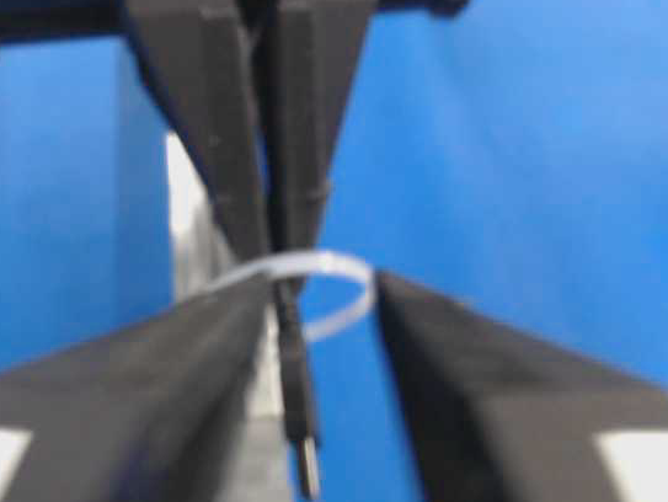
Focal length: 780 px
(1) is point 4,156 further away than 20 centimetres from cam
Yes or no?
Solution: Yes
(2) Verify: point 647,324 has smaller depth from the camera than point 287,144. Yes or no?
Solution: No
(3) Is point 626,236 more than 18 centimetres from where the picture was taken? Yes or no?
Solution: Yes
